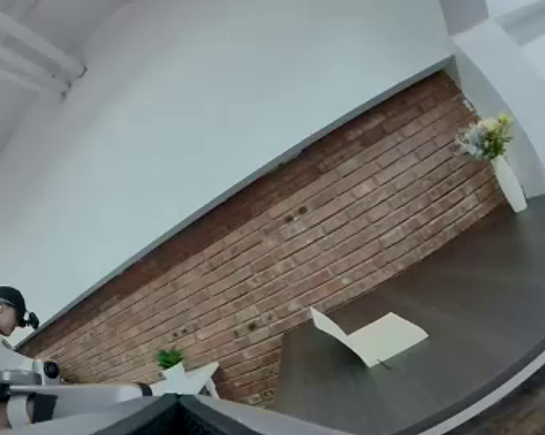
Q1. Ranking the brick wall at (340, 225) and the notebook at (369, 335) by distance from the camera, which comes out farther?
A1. the brick wall

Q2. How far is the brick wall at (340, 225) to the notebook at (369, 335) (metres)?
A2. 0.561 metres

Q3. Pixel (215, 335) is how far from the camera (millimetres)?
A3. 1073 millimetres

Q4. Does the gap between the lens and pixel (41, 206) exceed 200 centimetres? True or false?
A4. false

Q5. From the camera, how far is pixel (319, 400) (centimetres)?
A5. 43.5 centimetres

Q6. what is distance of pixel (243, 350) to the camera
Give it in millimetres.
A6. 1054 millimetres

